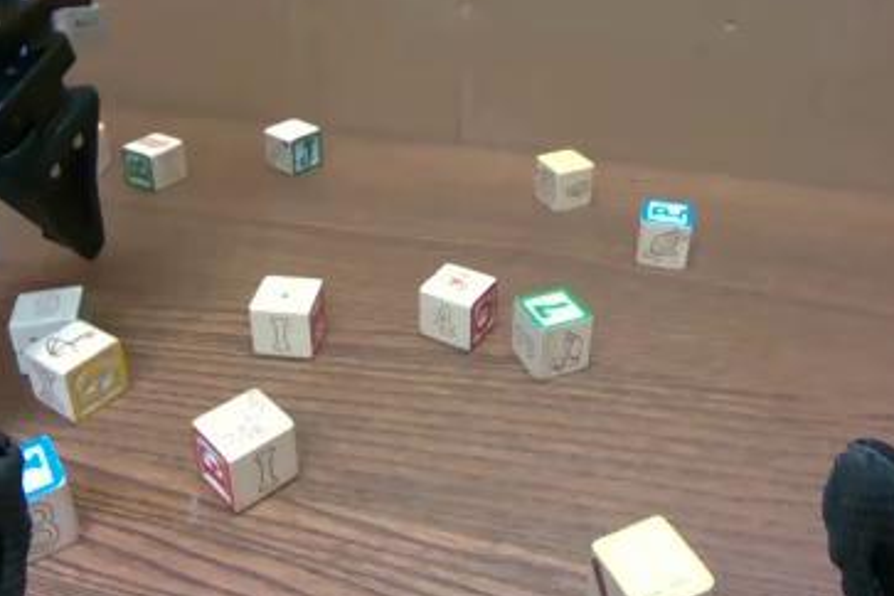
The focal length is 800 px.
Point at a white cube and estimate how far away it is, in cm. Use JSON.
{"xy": [247, 454], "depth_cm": 30.7}
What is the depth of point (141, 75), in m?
0.713
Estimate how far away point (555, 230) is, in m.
0.519
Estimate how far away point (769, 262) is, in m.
0.486
